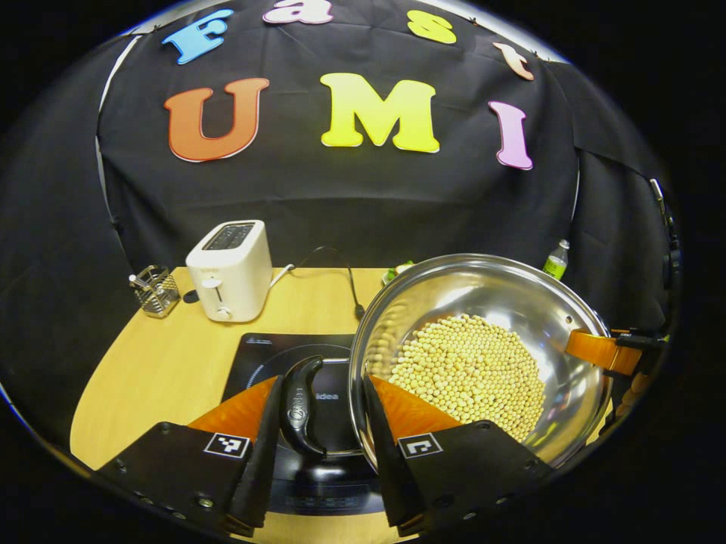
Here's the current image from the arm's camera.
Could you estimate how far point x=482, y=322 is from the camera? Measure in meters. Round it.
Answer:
0.24 m from the camera.
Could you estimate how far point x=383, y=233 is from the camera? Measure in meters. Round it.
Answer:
0.69 m from the camera.
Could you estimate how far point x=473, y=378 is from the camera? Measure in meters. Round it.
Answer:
0.18 m from the camera.
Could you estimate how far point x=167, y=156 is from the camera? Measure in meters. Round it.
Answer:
0.42 m from the camera.
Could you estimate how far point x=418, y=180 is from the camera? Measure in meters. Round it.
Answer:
0.63 m from the camera.
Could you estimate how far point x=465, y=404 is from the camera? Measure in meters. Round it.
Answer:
0.16 m from the camera.
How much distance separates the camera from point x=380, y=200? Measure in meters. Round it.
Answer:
That's 0.64 m.
